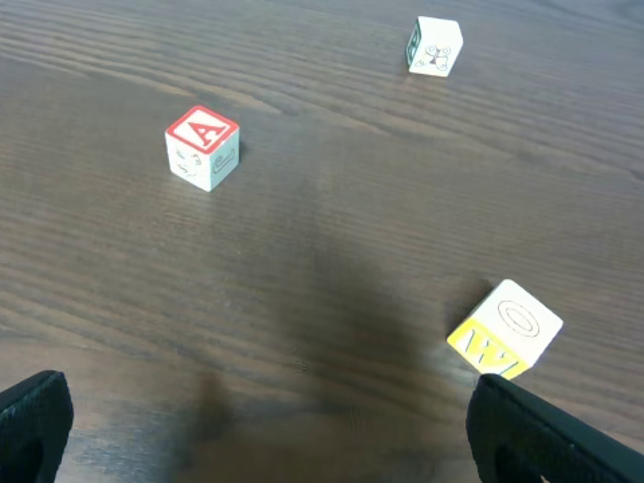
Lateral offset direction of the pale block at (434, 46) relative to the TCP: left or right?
right
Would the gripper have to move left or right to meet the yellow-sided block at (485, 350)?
right
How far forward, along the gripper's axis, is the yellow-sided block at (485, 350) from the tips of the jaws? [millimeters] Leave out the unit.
81
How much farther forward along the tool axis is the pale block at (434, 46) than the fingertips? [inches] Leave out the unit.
10.6
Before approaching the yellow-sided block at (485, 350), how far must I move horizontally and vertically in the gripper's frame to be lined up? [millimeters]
97 right and 55 down
